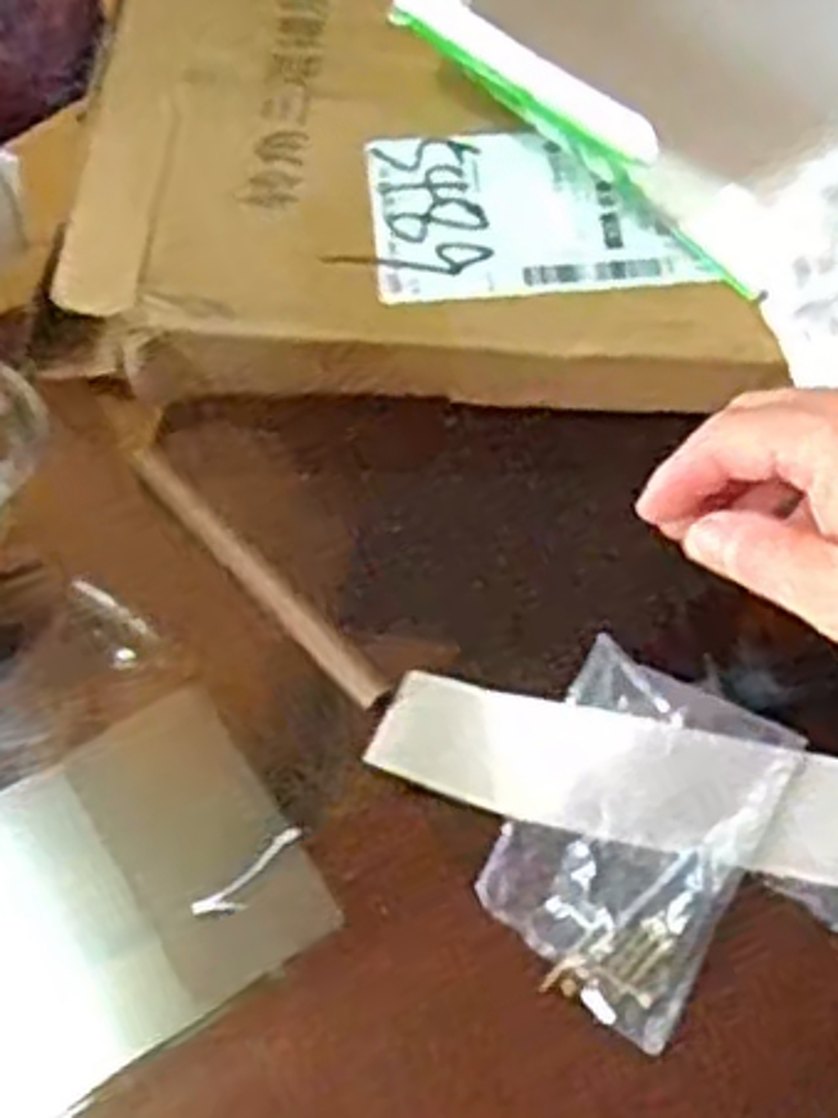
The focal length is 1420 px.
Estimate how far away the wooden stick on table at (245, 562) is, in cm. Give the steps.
Opposite edges: (131, 454), (381, 704)
True size ≈ 11.9 cm
Apparent size = √((381 − 131)² + (704 − 454)²) = 354 px
Distance from the camera = focal length × true size ÷ apparent size = 1420 × 11.9 ÷ 354 = 47.7 cm
